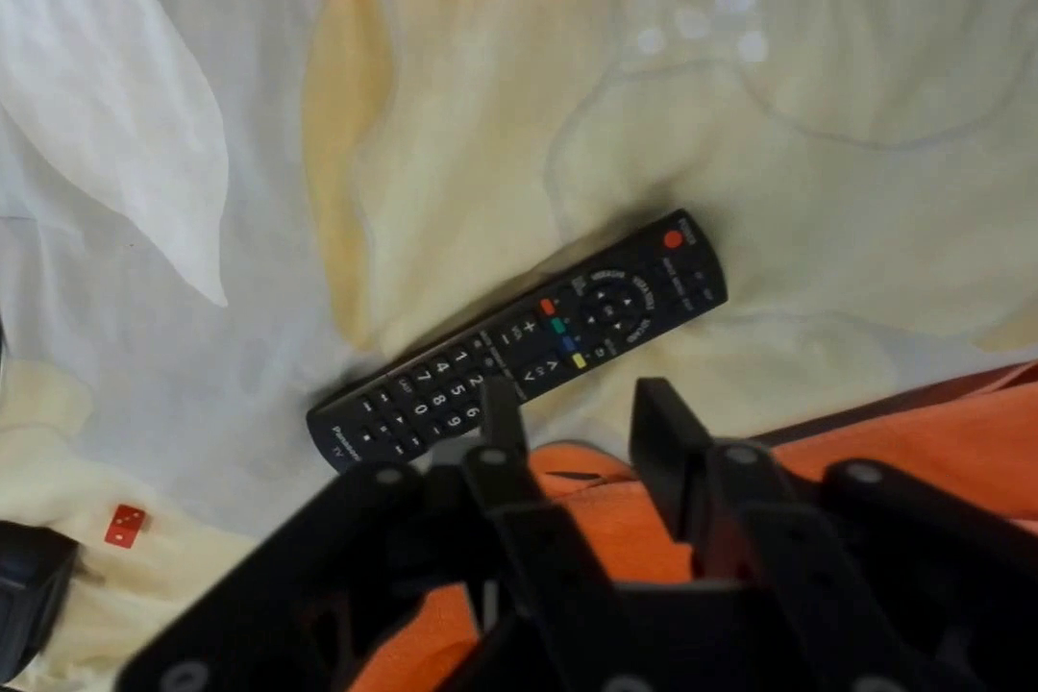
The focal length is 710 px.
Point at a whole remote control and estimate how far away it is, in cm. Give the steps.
Pixel: (518, 337)
Edge pixels: (317, 447), (714, 250)
Apparent span = √((714 − 317)² + (447 − 250)²) = 443 px
Actual span ≈ 21.2 cm
Distance from the camera = focal length × actual span / apparent span = 710 × 21.2 / 443 = 34.0 cm
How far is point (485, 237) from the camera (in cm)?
32.6
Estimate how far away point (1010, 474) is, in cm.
34.3
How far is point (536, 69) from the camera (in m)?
0.302
